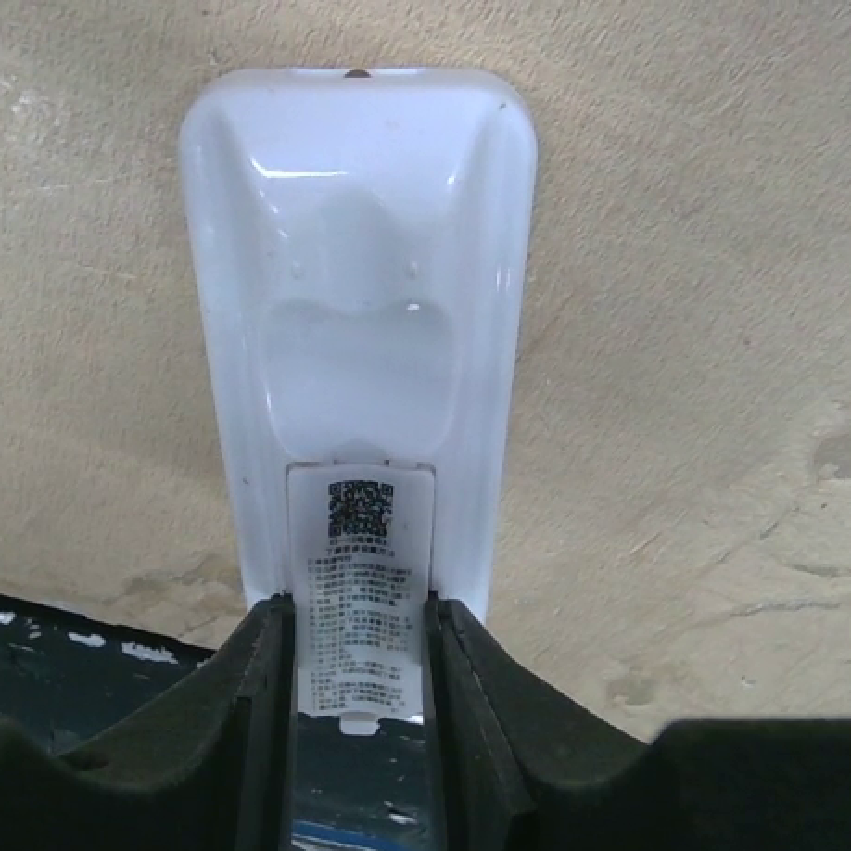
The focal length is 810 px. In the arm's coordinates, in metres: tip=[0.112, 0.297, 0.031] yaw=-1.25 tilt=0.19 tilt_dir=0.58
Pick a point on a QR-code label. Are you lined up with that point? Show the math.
QR-code label: at (360, 594)
Going straight down, the gripper lands at: (364, 598)
Offset right in the picture ≈ 0.000 m
Offset up in the picture ≈ 0.005 m
Picture right, in the arm's axes = (cos(yaw), sin(yaw)) = (cos(-1.25), sin(-1.25)) = (0.315, -0.949)
Picture up, in the arm's axes = (-sin(yaw), cos(yaw)) = (0.949, 0.315)
Move = offset right · picture right + offset up · picture up = 0.000 · (0.315, -0.949) + 0.005 · (0.949, 0.315) = (0.005, 0.002) m
Target = tip + move = (0.112, 0.297) + (0.005, 0.002) = (0.117, 0.299) m
Length of the move = √(0.005² + 0.002²) = 0.005 m
Lined up (within 0.02 m)? 0.005 < 0.02, so yes
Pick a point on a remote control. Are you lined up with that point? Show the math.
Remote control: at (360, 279)
Going straight down, the gripper lands at: (364, 598)
Offset right in the picture ≈ 0.001 m
Offset up in the picture ≈ 0.063 m
Picture right, in the arm's axes = (cos(yaw), sin(yaw)) = (cos(-1.25), sin(-1.25)) = (0.315, -0.949)
Picture up, in the arm's axes = (-sin(yaw), cos(yaw)) = (0.949, 0.315)
Move = offset right · picture right + offset up · picture up = 0.001 · (0.315, -0.949) + 0.063 · (0.949, 0.315) = (0.060, 0.019) m
Target = tip + move = (0.112, 0.297) + (0.060, 0.019) = (0.172, 0.316) m
Length of the move = √(0.060² + 0.019²) = 0.063 m
Lined up (within 0.02 m)? 0.063 ≥ 0.02, so no
